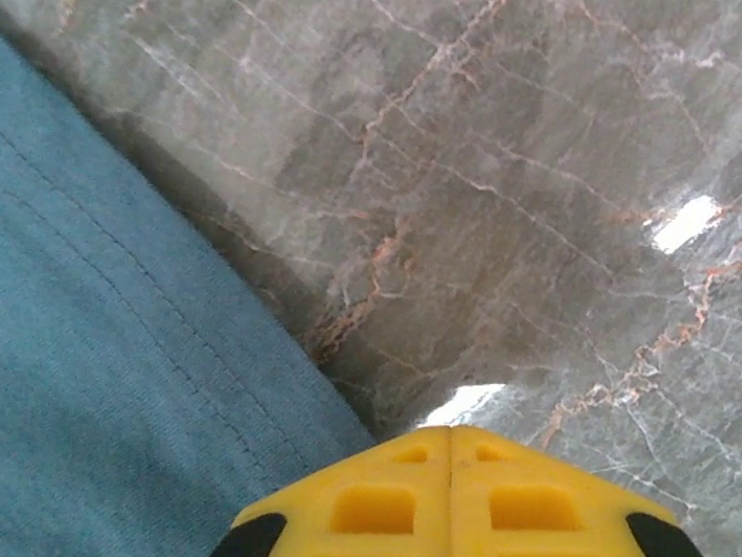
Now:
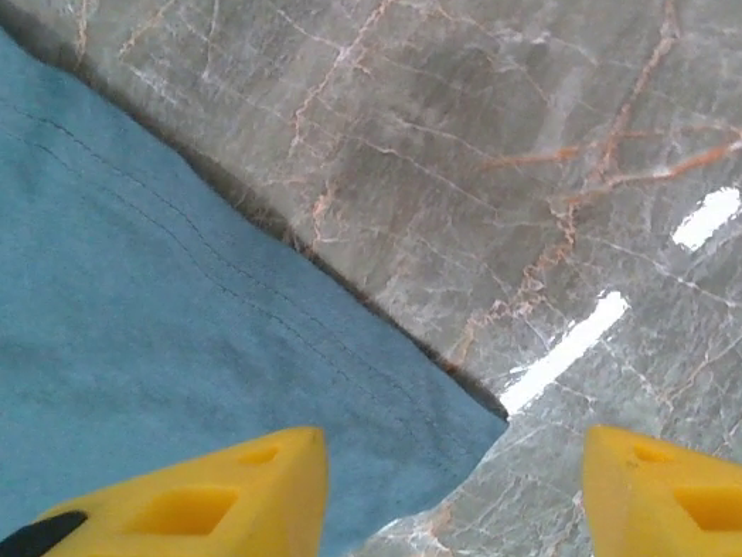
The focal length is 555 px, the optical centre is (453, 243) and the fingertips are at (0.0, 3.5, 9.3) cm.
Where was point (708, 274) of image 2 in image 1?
out of view
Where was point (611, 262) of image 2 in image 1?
out of view
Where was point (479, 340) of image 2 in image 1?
[566, 430]
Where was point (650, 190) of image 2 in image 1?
out of view
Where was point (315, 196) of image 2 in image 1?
[378, 237]
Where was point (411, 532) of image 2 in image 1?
out of view
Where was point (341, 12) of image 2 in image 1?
out of view
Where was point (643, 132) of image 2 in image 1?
out of view
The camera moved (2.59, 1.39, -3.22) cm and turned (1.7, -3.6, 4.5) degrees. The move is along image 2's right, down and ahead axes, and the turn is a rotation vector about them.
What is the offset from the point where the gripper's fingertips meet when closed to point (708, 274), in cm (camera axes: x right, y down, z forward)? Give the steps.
Same point in image 1: out of view, so can't triangulate
Depth ≈ 13.2 cm
Right of the camera = (x − centre x) × depth ÷ focal length = (708 − 453) × 13.2 ÷ 555 = 6.1 cm
Down from the camera = (y − centre y) × depth ÷ focal length = (274 − 243) × 13.2 ÷ 555 = 0.7 cm
Offset = (right, down, depth) − fingertips = (6.1, 0.7, 13.2) − (0.0, 3.5, 9.3) = (6.1, -2.8, 3.9) cm
Between the fingers? no
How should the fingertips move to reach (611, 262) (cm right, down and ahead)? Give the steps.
Same point in image 1: out of view, so can't triangulate
Depth ≈ 13.2 cm
Right of the camera = (x − centre x) × depth ÷ focal length = (611 − 453) × 13.2 ÷ 555 = 3.8 cm
Down from the camera = (y − centre y) × depth ÷ focal length = (262 − 243) × 13.2 ÷ 555 = 0.5 cm
Offset = (right, down, depth) − fingertips = (3.8, 0.5, 13.2) − (0.0, 3.5, 9.3) = (3.8, -3.0, 3.9) cm
Between the fingers? no
